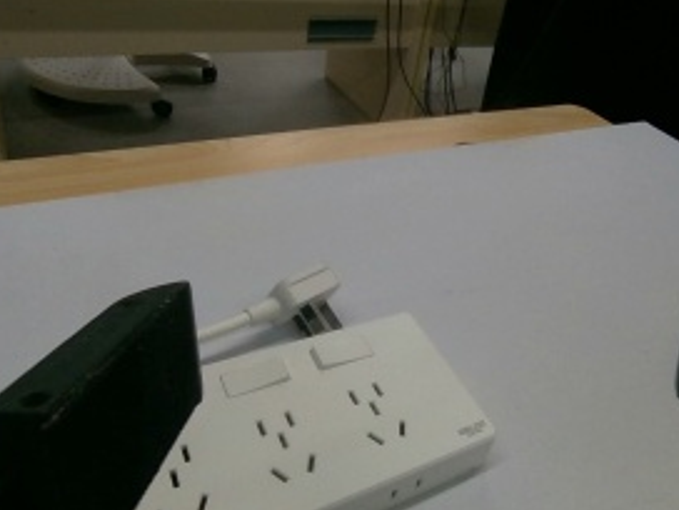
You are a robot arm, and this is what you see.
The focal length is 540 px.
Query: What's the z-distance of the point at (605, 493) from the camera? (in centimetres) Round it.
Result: Estimated at 25 cm.
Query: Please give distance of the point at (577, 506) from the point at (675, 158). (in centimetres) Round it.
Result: Around 48 cm.
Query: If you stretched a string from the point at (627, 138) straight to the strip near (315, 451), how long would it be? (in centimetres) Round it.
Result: About 55 cm apart.
